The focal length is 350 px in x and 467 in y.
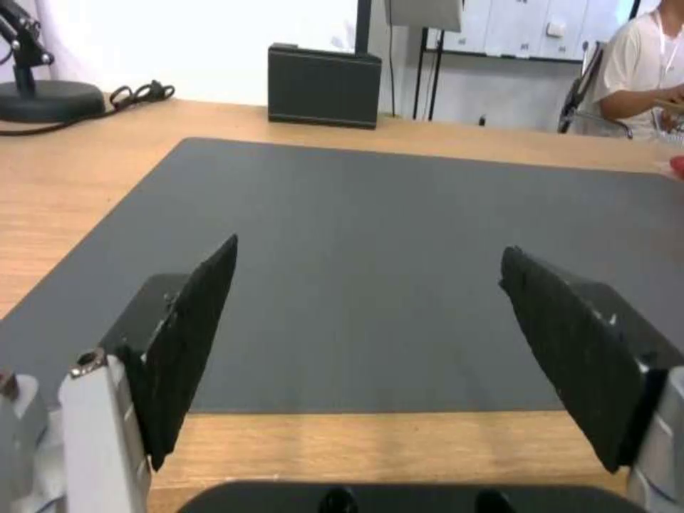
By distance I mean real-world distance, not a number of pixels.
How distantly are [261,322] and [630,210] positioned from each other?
494mm

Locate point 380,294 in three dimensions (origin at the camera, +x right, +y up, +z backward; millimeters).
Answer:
(30, -22, -264)

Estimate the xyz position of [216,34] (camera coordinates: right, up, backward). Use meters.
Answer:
(-0.249, 0.333, -0.692)

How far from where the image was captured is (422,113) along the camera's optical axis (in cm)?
289.5

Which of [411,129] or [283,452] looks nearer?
[283,452]

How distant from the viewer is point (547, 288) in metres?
0.105

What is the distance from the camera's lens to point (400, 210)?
383 millimetres

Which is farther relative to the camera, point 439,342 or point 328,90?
point 328,90

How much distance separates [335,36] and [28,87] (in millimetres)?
499

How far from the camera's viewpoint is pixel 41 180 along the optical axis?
358 mm

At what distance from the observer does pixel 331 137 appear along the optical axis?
23.43 inches

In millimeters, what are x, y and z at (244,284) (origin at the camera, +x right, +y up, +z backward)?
(-71, -16, -257)

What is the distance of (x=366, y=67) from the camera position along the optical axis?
2.045ft

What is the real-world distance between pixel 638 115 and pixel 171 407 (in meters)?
2.182

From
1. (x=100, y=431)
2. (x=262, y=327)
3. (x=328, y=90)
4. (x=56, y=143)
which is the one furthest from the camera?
(x=328, y=90)

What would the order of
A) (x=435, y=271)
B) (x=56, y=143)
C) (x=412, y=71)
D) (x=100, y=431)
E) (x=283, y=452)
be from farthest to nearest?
(x=412, y=71) > (x=56, y=143) > (x=435, y=271) > (x=283, y=452) > (x=100, y=431)

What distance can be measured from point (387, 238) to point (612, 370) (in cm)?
25.3

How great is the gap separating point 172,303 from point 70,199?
32.8 centimetres

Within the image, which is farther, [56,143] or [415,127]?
[415,127]

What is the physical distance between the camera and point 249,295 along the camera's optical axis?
24.9cm

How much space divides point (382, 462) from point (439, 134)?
61.5 centimetres

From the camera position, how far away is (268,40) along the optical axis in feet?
2.314

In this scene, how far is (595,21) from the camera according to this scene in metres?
2.607
